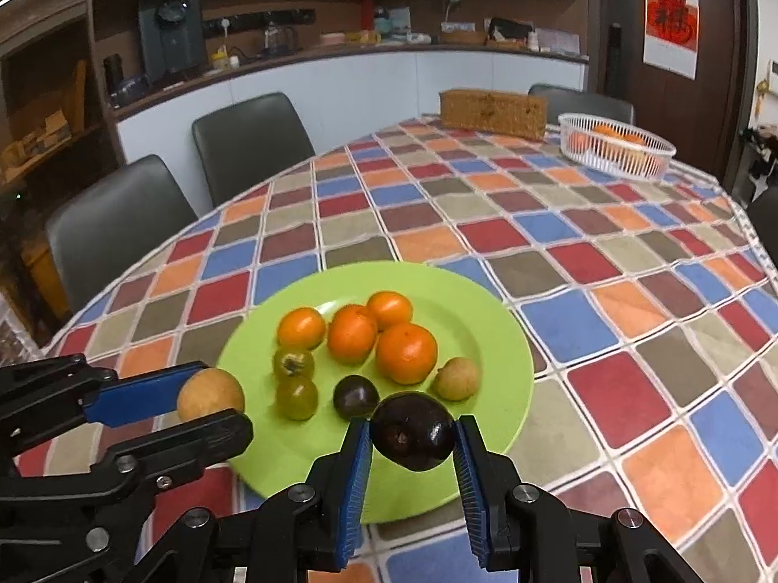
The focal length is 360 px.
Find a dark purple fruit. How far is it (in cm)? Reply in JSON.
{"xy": [411, 428], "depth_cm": 11.0}
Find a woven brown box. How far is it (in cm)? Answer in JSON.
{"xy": [521, 115], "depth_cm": 67.8}
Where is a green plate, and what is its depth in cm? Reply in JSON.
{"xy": [469, 324], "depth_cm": 26.2}
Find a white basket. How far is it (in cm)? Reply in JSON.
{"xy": [645, 159], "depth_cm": 52.1}
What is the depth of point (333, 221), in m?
0.427
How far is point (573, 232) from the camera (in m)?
0.386
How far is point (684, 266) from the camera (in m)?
0.336
